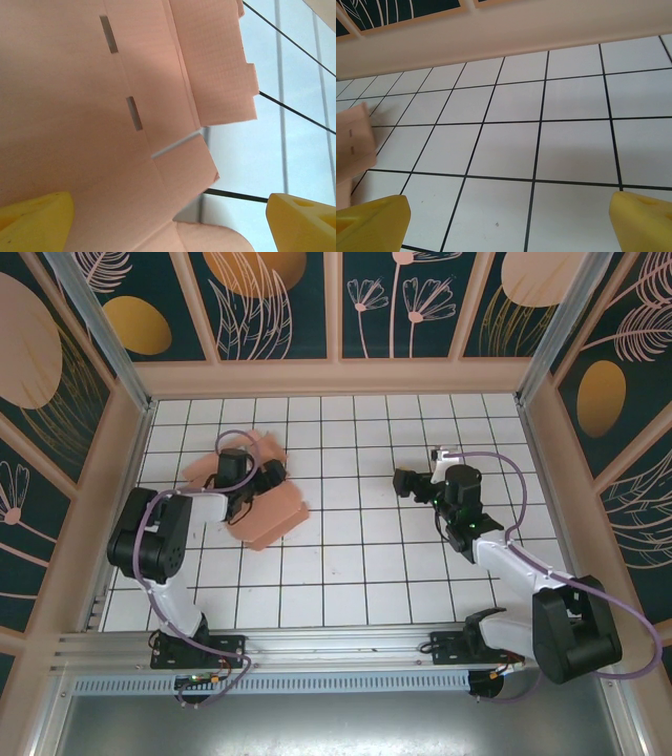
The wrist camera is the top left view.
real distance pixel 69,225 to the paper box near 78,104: 57 mm
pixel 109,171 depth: 109 mm
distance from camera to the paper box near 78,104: 103 mm
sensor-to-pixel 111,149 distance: 111 mm
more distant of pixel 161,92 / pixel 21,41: Pixel 161,92
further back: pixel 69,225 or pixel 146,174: Pixel 146,174
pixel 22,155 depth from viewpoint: 89 mm
